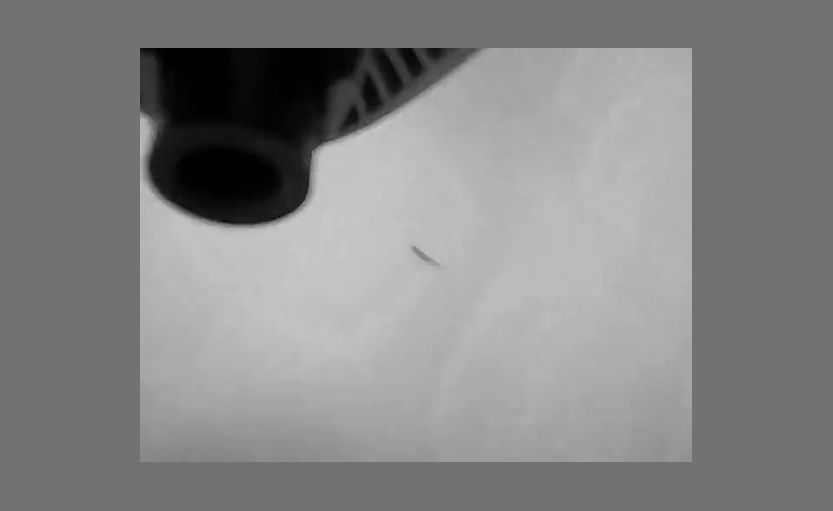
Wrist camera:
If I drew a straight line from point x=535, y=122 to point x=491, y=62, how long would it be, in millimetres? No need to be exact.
34
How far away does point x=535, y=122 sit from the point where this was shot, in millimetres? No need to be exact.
184
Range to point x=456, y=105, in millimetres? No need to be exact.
182
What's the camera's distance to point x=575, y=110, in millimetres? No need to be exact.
181
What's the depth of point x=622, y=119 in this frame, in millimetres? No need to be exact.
182
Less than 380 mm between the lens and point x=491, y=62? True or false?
true
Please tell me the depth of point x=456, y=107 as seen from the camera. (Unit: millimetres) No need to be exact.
182
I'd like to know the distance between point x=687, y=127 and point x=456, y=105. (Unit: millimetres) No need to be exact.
108
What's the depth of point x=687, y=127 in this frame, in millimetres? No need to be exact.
182
